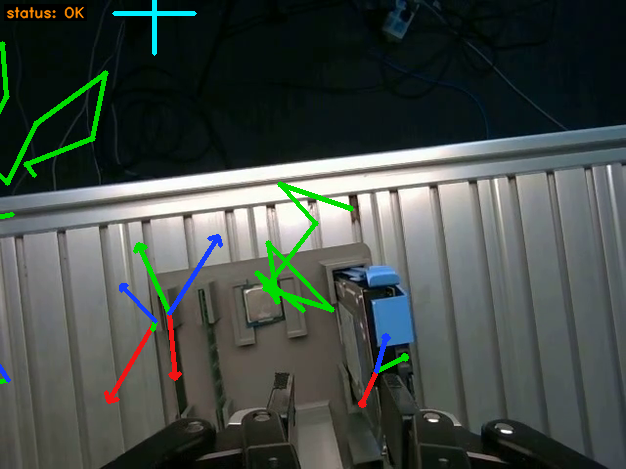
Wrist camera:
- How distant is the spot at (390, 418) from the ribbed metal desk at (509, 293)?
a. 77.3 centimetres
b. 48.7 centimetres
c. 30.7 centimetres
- c
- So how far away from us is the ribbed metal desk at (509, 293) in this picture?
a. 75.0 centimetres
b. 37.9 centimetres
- b
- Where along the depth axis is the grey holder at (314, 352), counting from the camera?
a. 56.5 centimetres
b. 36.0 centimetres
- b
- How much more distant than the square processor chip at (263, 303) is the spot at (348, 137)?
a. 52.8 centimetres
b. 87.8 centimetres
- b
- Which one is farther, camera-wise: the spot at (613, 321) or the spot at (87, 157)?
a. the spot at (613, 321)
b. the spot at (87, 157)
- b
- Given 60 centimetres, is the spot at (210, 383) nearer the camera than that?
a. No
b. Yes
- b
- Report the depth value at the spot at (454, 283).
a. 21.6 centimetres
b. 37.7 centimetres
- b
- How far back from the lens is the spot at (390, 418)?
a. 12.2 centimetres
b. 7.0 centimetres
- a
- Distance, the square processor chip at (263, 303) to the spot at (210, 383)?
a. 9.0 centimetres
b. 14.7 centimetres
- a
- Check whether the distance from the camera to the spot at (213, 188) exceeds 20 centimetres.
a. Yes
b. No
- a
